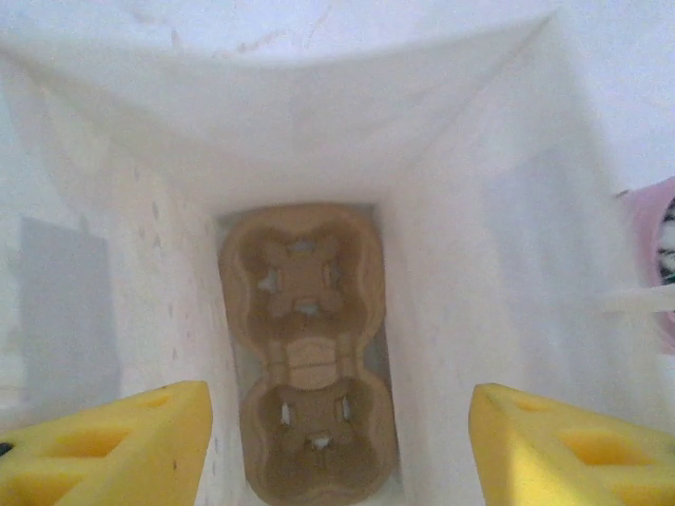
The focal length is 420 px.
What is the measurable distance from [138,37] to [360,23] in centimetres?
19.2

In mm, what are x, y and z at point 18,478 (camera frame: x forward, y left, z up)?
(58, 45, -32)

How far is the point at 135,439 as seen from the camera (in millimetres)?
66

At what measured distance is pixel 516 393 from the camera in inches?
3.28

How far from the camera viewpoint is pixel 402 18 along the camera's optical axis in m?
0.369

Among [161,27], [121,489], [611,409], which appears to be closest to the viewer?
[121,489]

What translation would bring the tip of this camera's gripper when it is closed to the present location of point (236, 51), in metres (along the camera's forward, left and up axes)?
(0.262, 0.087, 0.208)

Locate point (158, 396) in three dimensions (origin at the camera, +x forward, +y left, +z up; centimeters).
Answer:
(8.2, 3.5, -2.9)

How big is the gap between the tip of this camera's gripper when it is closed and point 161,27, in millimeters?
376

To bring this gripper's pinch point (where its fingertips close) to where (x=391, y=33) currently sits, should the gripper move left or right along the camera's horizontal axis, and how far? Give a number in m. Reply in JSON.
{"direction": "right", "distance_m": 0.049}

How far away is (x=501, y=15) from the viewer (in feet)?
1.234

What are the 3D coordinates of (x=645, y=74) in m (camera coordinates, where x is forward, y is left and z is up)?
(0.381, -0.288, 0.166)

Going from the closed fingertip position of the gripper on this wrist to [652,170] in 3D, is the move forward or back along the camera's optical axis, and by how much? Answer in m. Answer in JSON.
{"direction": "forward", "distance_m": 0.280}

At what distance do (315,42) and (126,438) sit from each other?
36.4 centimetres

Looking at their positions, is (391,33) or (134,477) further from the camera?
(391,33)

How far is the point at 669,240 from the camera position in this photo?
0.199 meters

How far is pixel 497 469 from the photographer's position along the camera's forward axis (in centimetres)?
8.0

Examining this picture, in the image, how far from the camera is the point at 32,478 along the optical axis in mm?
59

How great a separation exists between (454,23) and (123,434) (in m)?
0.411

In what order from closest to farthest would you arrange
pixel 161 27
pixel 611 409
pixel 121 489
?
pixel 121 489, pixel 611 409, pixel 161 27

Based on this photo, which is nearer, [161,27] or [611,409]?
[611,409]

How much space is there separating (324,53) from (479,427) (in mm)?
347

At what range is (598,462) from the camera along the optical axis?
72 millimetres

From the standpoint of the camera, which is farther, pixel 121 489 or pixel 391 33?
pixel 391 33

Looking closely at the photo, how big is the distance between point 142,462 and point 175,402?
0.017m

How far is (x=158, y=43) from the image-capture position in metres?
0.352

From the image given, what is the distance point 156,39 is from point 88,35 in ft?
0.187
